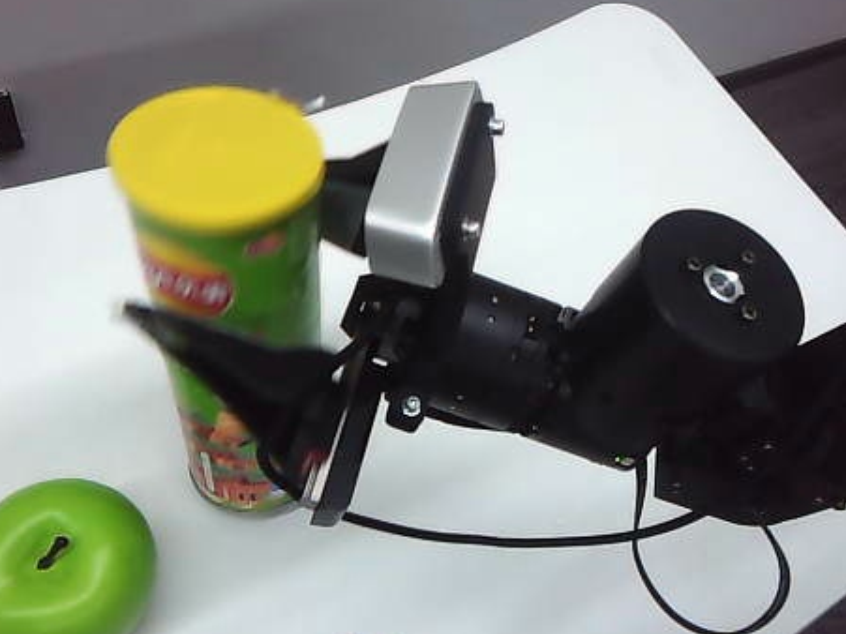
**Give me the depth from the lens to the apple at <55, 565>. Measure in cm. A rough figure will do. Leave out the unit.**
35

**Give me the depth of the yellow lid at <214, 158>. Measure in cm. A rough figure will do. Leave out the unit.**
28

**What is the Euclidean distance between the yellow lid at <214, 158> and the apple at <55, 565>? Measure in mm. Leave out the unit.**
189

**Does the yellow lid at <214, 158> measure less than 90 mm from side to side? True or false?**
True.

